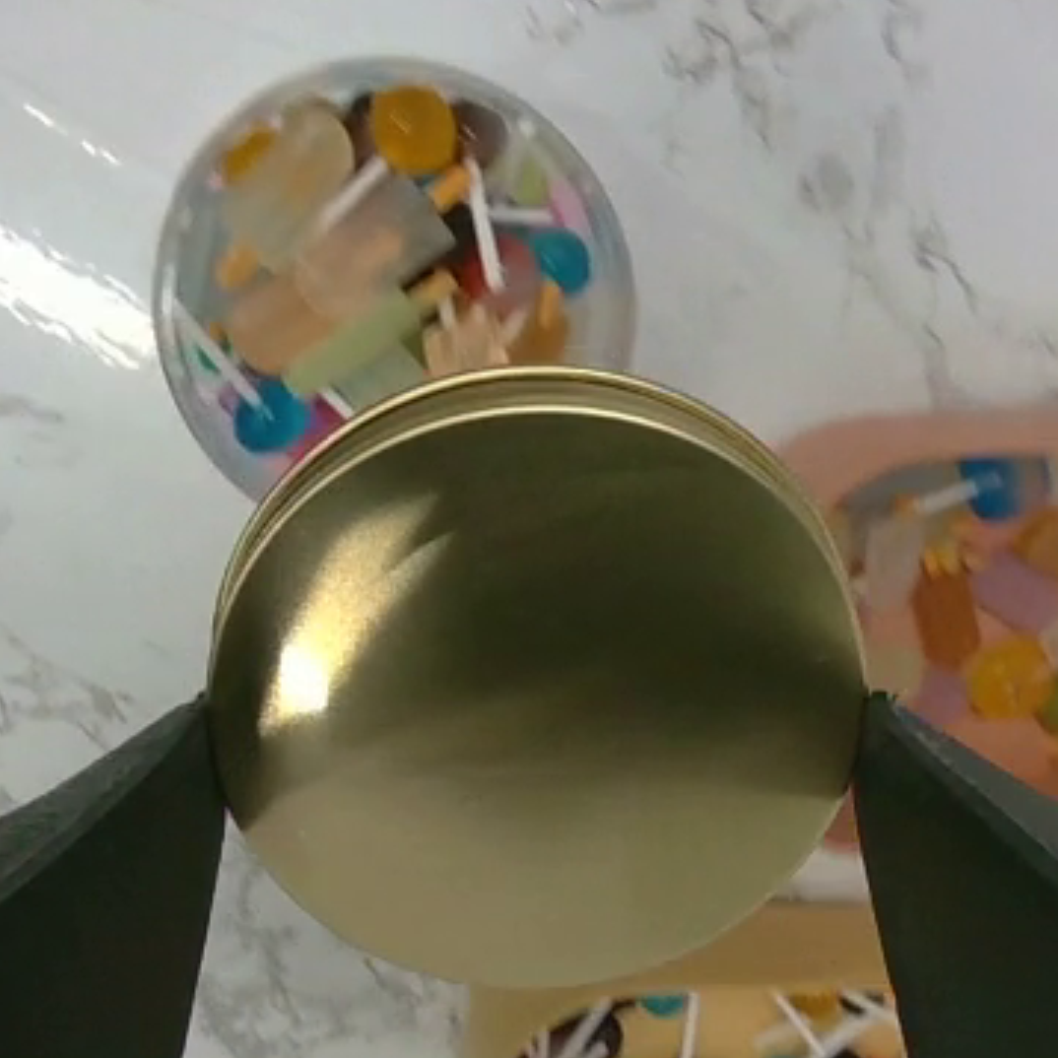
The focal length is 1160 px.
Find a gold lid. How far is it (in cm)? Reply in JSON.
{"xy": [536, 663], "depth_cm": 13.8}
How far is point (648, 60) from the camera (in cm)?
24.8
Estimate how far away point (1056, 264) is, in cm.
28.3
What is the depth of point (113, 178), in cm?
23.5
